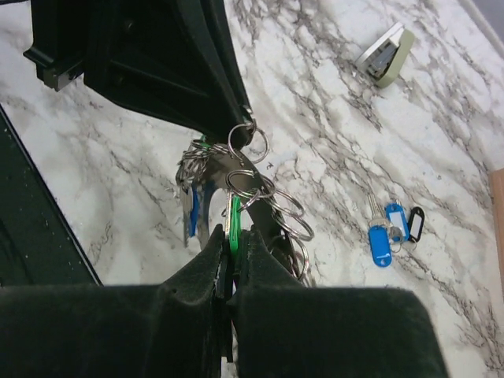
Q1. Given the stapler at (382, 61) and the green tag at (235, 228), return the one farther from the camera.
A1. The stapler, it's more distant.

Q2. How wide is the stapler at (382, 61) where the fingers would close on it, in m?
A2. Something like 0.049 m.

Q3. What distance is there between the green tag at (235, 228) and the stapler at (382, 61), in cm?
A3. About 40.5 cm apart.

